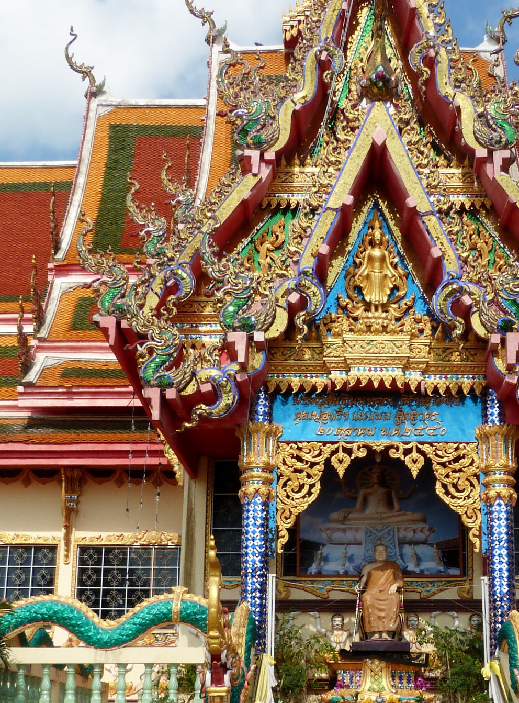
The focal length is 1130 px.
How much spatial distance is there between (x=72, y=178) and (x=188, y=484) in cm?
791

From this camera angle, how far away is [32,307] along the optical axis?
16166 millimetres

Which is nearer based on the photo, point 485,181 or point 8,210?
point 485,181

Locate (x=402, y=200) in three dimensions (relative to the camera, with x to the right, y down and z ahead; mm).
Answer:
(1440, -1503, 11492)

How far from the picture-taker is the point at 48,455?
543 inches

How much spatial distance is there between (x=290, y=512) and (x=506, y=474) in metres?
2.10

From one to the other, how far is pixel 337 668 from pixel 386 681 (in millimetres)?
702

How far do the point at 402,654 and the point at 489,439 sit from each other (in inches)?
91.6

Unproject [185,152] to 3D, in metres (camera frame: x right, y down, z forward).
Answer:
(-1.12, -3.05, 18.01)

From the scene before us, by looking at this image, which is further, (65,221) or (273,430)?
(65,221)

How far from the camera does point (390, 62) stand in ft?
40.2

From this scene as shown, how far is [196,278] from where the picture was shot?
11078 mm

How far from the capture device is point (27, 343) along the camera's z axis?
49.6 ft

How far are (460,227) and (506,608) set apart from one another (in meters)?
3.97

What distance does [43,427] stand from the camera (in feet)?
47.1

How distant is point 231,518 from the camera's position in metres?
12.5

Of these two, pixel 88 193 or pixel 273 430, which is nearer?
pixel 273 430

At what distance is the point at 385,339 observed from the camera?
11101 millimetres

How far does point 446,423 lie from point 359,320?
1341mm

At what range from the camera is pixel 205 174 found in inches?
645

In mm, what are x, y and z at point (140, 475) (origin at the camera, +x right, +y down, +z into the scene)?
(-1479, 1545, 14114)
